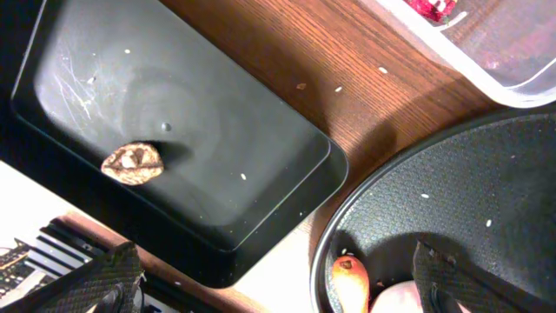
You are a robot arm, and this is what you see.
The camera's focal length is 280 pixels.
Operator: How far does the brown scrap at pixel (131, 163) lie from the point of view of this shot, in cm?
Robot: Approximately 23.2 cm
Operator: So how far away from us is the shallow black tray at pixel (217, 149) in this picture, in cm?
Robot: Approximately 24.9 cm
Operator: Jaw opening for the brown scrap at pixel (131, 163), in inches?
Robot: Approximately 1.7 in
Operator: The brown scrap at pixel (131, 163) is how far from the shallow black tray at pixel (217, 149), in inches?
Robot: Approximately 2.8 in
